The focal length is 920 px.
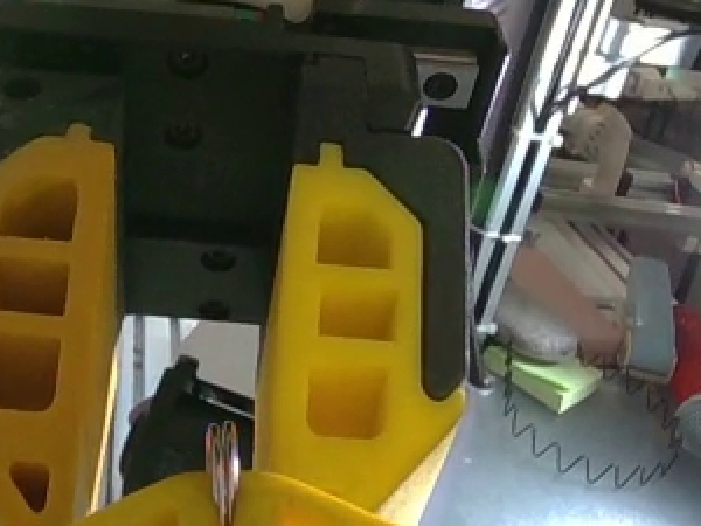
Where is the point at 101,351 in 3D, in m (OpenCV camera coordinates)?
(-0.036, 0.013, 0.129)

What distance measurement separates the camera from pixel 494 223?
78.1 cm

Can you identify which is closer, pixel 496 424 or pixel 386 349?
pixel 386 349

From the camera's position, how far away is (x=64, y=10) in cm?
14.6

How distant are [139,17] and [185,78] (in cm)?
1.3

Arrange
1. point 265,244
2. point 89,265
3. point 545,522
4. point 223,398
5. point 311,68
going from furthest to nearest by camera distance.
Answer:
point 545,522, point 223,398, point 265,244, point 311,68, point 89,265

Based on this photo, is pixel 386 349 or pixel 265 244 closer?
pixel 386 349

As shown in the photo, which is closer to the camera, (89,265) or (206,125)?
(89,265)

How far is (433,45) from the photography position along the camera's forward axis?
0.166 metres

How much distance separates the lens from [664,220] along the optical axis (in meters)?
1.266

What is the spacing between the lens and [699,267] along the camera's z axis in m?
1.309

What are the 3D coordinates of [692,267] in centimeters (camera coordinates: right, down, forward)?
(45.2, 0.3, 130.7)

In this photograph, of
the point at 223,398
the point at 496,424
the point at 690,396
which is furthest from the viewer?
the point at 690,396

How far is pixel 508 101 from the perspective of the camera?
2.460 ft

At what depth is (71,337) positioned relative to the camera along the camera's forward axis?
0.120 meters

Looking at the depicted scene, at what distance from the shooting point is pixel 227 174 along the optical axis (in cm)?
16.4

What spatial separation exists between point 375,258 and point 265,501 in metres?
0.059

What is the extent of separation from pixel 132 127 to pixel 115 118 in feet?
0.047

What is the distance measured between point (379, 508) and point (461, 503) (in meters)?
0.563

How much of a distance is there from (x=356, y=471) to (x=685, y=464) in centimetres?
71.4

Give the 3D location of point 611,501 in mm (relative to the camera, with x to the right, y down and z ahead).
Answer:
(183, 169, 705)

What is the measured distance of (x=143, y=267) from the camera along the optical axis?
0.575 feet

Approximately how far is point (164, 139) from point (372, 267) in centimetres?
4.5
